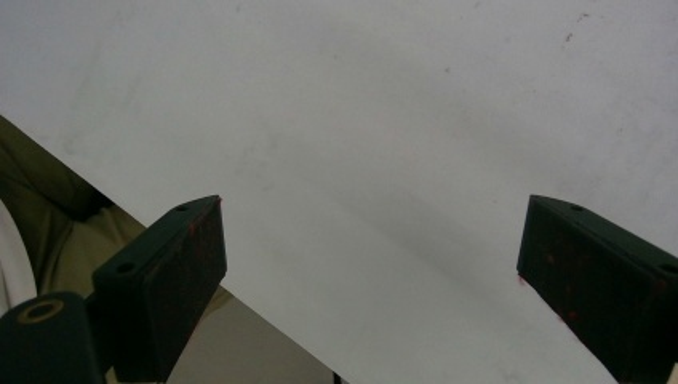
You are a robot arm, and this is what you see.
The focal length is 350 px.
I want to know how far point (333, 44) is from the camera. Give it in centimetres. Digits only. 21
What's the z-distance of point (418, 364) from the camera? Give it in centimetres. Digits only. 20
depth from camera for point (398, 112)
Give it in centimetres. Digits only. 20
